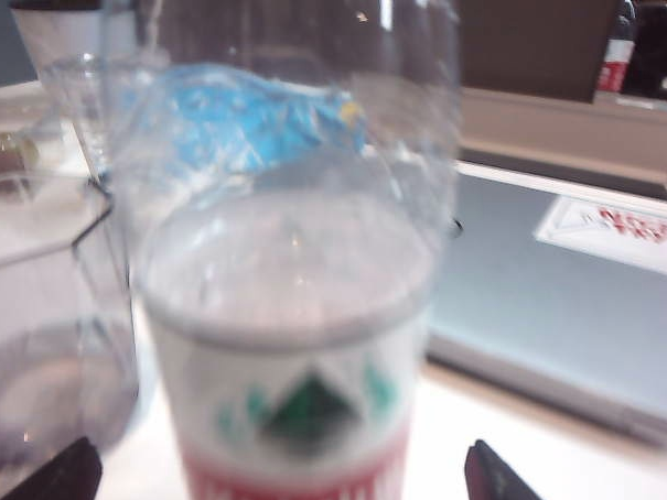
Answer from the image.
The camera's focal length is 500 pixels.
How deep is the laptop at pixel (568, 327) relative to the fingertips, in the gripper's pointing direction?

Roughly 5.4 inches.

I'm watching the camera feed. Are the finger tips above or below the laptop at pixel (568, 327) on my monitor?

Below.

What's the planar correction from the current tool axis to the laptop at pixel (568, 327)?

4.9 inches to the right and 3.1 inches down.

